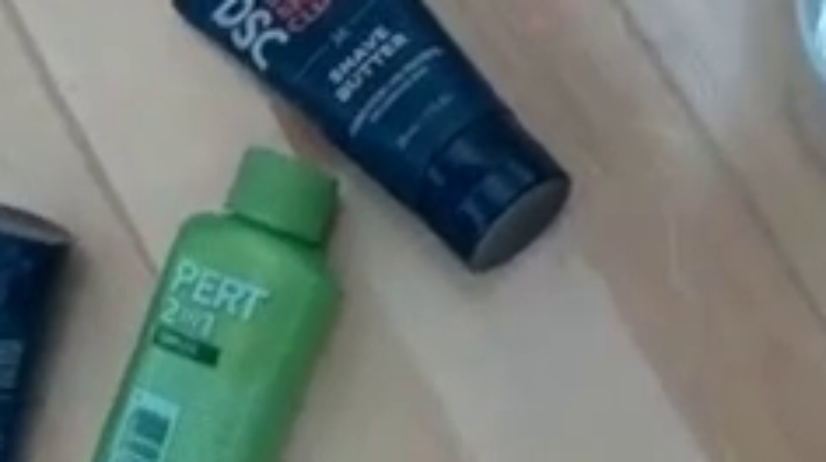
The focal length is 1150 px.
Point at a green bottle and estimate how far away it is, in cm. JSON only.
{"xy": [204, 369], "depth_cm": 24.7}
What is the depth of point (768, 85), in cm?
24.0
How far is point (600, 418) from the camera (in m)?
0.249
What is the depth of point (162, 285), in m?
0.254
